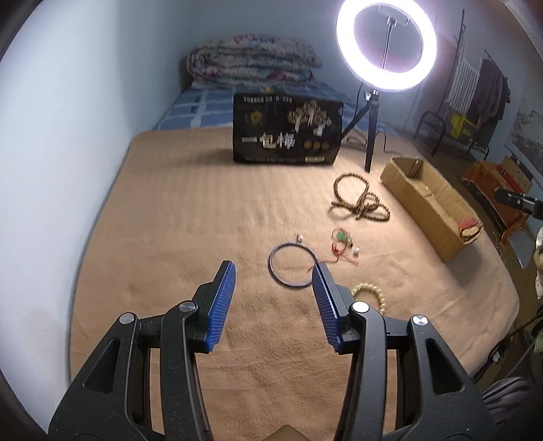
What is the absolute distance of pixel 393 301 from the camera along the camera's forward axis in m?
0.25

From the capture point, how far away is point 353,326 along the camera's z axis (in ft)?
0.23

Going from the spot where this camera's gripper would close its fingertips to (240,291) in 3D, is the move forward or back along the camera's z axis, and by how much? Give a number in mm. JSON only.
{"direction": "forward", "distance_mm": 114}

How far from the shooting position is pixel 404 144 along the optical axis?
2.212 ft

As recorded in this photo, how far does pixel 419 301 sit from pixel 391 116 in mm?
2209

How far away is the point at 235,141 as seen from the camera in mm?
398

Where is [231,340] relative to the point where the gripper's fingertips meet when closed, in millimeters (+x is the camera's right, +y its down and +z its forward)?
(-45, 107, 70)

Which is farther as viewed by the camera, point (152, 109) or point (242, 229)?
point (152, 109)

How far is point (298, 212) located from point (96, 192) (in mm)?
388

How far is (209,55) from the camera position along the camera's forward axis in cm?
79.7

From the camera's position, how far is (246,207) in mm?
344

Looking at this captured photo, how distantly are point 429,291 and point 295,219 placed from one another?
26.4cm

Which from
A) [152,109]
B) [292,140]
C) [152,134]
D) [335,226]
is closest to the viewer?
[335,226]

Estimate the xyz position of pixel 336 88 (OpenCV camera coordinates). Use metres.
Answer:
(0.571, -1.108, 1.544)

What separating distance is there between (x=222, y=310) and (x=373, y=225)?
0.33 metres

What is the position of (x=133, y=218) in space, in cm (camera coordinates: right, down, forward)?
(-23.2, 0.8, 29.4)

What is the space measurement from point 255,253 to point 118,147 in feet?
1.34

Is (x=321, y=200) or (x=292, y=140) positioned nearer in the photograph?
(x=321, y=200)

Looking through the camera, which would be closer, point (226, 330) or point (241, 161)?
point (226, 330)

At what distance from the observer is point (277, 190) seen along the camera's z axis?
383 millimetres

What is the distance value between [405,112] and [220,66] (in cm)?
197.1

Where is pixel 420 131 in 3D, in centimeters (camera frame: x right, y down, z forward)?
(176.0, -98.0, 186.8)

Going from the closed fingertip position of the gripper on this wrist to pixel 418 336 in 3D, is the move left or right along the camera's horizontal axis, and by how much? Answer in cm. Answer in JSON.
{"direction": "right", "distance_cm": 5.3}

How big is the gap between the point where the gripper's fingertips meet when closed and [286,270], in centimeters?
14.9

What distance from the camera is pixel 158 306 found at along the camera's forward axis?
212mm

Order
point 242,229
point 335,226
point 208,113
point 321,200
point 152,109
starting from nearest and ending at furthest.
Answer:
1. point 242,229
2. point 335,226
3. point 321,200
4. point 152,109
5. point 208,113

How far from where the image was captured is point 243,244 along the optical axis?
293mm
